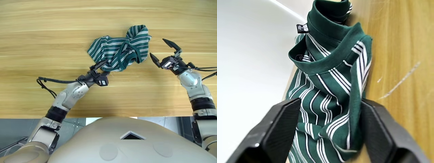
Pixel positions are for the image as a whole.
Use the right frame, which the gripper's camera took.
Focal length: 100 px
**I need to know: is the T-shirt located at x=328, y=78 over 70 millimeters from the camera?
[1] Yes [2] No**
1

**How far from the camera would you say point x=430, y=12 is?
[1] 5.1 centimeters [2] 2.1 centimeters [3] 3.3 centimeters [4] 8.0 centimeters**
4

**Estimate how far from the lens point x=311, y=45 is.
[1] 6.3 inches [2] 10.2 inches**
1

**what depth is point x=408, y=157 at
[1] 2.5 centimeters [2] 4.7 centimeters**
2

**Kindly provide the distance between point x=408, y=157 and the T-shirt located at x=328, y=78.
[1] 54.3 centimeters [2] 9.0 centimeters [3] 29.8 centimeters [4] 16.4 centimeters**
2

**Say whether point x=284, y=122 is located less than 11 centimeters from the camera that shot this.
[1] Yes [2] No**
1

